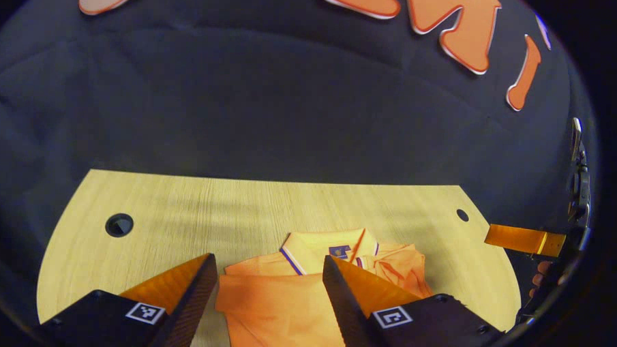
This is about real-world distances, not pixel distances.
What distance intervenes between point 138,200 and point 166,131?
0.18 metres

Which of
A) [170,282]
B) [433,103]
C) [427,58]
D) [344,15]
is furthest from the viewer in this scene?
[433,103]

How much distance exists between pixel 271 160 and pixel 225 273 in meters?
0.26

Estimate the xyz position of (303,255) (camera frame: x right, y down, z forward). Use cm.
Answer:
(-0.5, 16.2, 35.4)

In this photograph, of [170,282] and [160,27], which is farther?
[160,27]

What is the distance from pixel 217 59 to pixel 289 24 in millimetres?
115

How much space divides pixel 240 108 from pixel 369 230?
377 mm

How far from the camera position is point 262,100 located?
0.32 metres

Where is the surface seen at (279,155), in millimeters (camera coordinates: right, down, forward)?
(-56, -41, 424)

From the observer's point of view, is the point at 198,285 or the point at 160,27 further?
the point at 160,27

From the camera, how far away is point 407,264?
0.37 meters

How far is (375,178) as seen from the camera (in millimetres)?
572

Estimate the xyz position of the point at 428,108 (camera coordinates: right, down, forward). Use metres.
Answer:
(0.269, -0.157, 0.407)

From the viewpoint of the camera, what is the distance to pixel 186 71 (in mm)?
244

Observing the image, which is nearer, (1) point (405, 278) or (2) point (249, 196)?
(1) point (405, 278)

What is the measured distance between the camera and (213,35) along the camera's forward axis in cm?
21.5

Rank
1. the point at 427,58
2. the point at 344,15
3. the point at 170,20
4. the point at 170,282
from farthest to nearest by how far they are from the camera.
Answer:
the point at 427,58, the point at 344,15, the point at 170,20, the point at 170,282

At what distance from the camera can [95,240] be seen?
0.23 m

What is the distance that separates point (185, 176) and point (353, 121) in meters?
0.37

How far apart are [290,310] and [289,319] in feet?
0.06

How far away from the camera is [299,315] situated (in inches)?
10.23

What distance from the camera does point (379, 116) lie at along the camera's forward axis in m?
0.40

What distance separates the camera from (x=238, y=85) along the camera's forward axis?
28.8cm
